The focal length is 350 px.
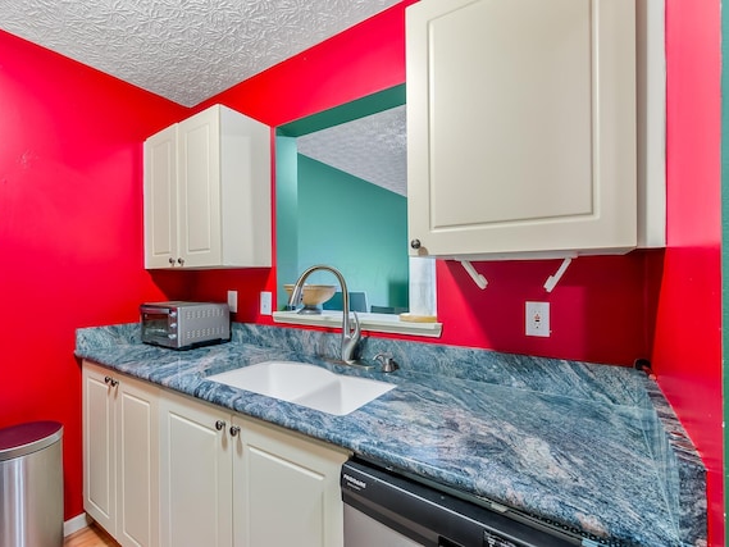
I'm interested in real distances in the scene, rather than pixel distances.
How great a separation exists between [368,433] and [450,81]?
3.25ft

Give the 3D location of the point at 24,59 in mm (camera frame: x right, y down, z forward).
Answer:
(-1654, -1041, 1625)

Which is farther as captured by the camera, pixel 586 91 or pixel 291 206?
pixel 291 206

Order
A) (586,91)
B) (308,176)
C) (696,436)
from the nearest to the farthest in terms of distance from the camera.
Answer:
(696,436) < (586,91) < (308,176)

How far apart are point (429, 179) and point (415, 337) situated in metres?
0.68

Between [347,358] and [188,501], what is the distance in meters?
0.79

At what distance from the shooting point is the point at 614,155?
0.80 metres

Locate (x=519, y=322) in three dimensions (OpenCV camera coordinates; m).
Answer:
(0.54, 0.17, 1.24)

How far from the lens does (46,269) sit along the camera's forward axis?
1683 mm

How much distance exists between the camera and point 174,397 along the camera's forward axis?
129 centimetres

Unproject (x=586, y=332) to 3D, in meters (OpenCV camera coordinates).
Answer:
(0.71, 0.19, 1.13)

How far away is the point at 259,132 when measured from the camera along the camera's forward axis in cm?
186

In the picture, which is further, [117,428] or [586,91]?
[117,428]

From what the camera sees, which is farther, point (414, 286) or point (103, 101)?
point (103, 101)

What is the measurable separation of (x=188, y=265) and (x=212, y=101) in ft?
3.66

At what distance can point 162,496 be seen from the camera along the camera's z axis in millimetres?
1340

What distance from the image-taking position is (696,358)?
0.57 metres

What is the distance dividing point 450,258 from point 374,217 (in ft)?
9.58

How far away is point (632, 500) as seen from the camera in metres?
0.61

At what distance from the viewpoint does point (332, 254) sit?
3395 millimetres

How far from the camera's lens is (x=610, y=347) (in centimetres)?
110

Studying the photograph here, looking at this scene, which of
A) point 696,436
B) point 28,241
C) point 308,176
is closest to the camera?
point 696,436

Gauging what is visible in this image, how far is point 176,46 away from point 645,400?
2.32m
